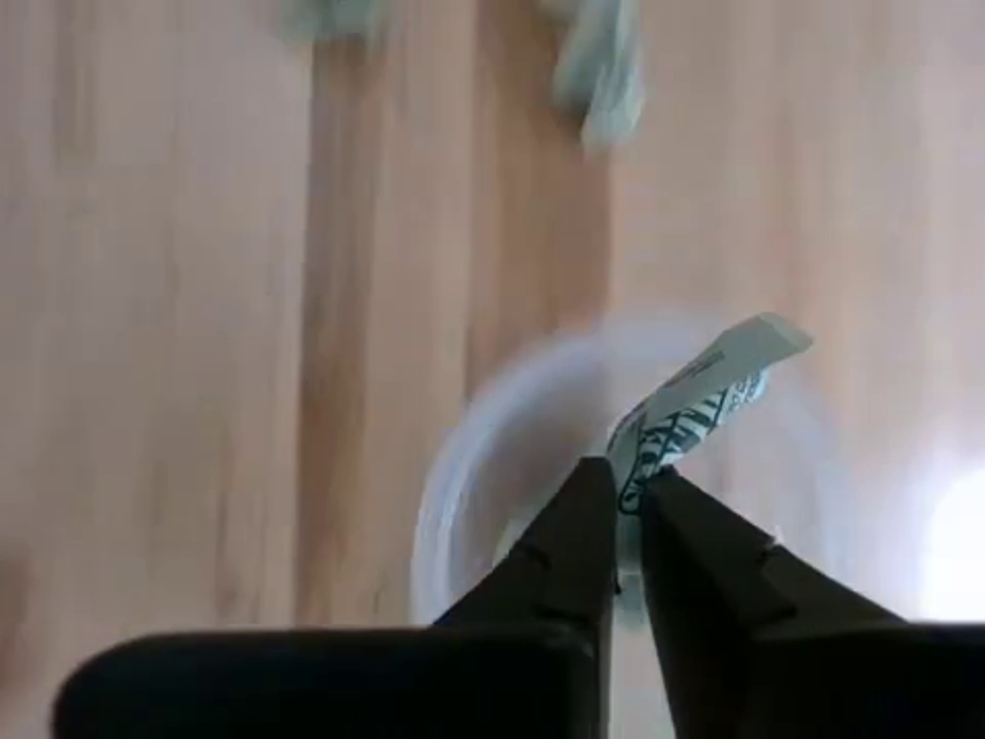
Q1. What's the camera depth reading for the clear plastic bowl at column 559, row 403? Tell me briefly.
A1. Roughly 196 mm from the viewpoint.

